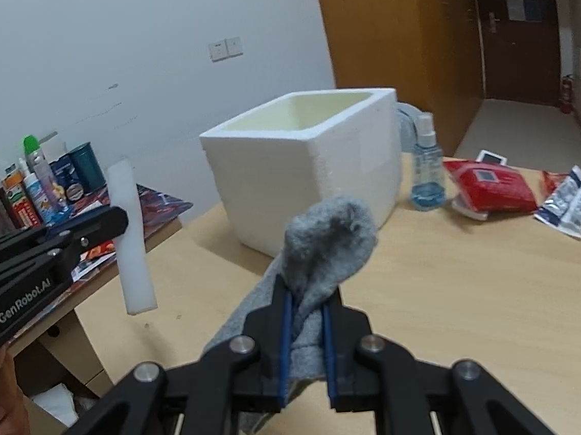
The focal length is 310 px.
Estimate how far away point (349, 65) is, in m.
1.715
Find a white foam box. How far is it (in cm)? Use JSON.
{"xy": [308, 147], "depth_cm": 25.2}
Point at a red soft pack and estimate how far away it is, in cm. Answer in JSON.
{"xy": [490, 188], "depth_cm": 32.6}
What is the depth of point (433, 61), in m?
1.549
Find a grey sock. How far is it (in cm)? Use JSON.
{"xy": [328, 241], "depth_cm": 10.4}
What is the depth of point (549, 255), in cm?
27.4
